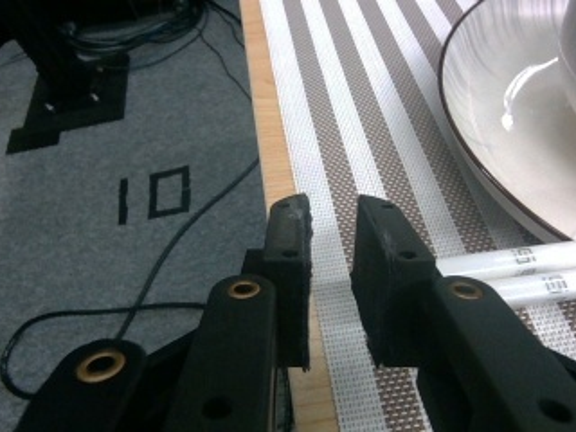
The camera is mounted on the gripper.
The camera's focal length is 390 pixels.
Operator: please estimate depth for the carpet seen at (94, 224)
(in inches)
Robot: 38.6
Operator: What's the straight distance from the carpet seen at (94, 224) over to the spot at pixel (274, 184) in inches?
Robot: 36.9
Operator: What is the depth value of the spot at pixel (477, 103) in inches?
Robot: 6.6
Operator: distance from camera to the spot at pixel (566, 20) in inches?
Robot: 5.1
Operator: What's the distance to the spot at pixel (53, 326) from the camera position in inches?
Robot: 33.4
